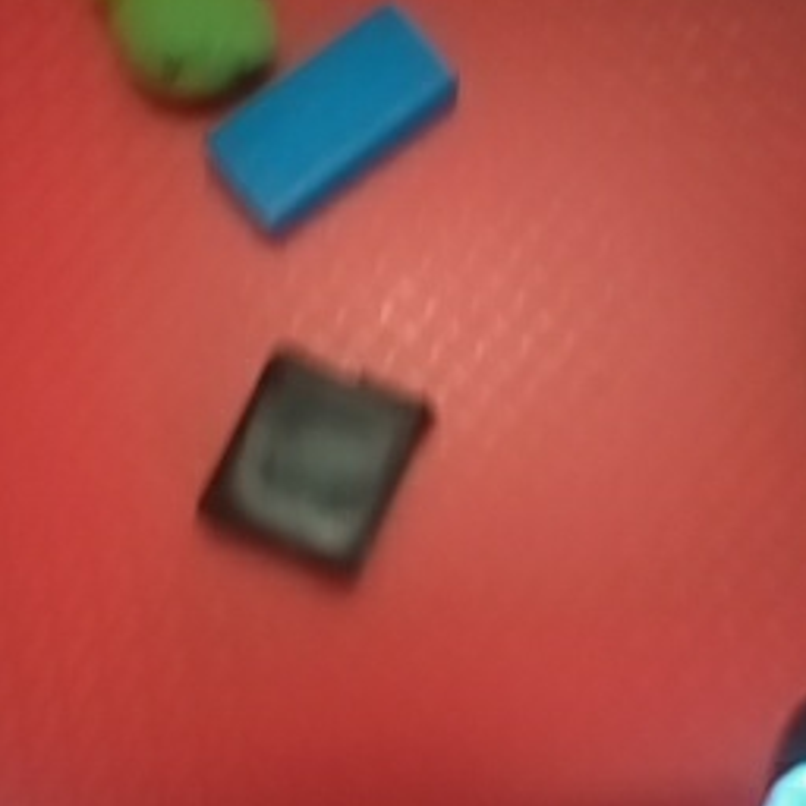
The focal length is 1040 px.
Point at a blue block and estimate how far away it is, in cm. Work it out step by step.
Pixel: (373, 83)
Edge pixels: (232, 191), (428, 44)
Span in the image = sqrt((428 - 232)^2 + (191 - 44)^2) = 245 px
Physical span: about 6.1 cm
Distance from the camera = focal length * physical span / span in the image = 1040 * 6.1 / 245 = 25.9 cm
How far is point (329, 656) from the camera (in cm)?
26.4
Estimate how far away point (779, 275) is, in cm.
27.0
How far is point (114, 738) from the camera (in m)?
0.263
